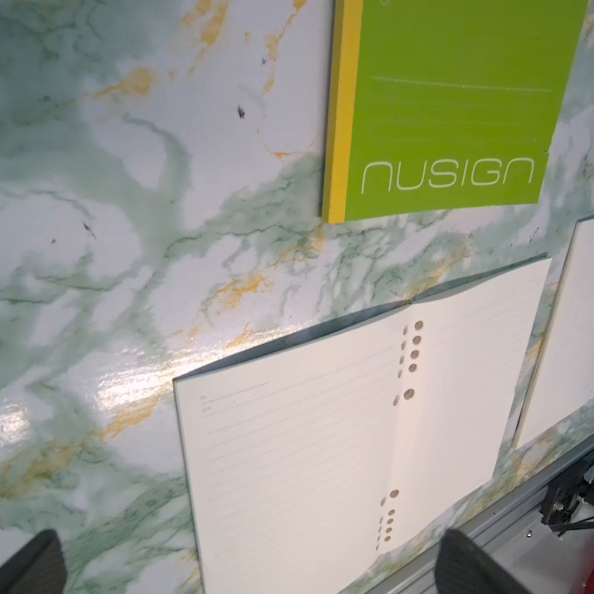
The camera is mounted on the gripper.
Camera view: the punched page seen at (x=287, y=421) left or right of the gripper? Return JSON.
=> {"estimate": "right"}
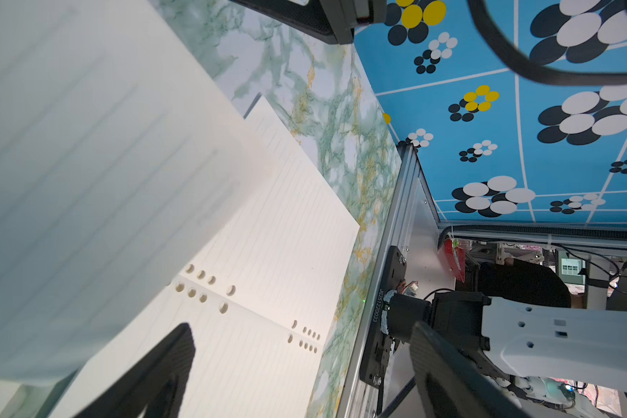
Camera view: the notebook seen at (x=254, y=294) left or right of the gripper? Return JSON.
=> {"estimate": "left"}
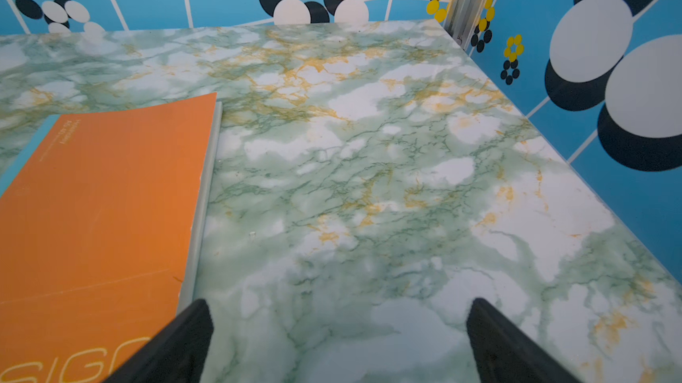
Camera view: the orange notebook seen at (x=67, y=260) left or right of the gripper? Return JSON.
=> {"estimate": "left"}
